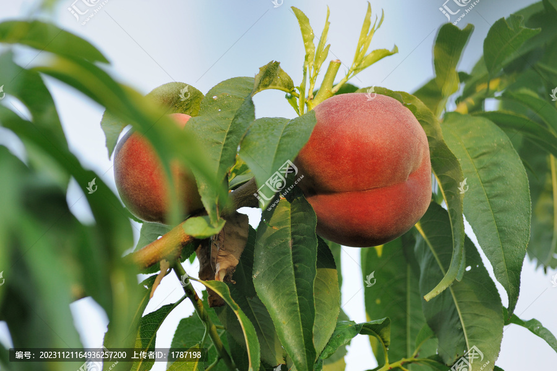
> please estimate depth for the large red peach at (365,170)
Around 312 millimetres.
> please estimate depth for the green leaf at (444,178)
Around 366 millimetres.
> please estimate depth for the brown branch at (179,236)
Around 298 millimetres.
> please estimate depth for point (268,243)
Around 319 millimetres.
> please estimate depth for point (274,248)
Around 316 millimetres.
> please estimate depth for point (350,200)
Around 320 millimetres.
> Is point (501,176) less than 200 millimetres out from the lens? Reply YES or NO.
NO
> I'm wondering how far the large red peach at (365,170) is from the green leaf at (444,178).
Around 74 millimetres, point to point.
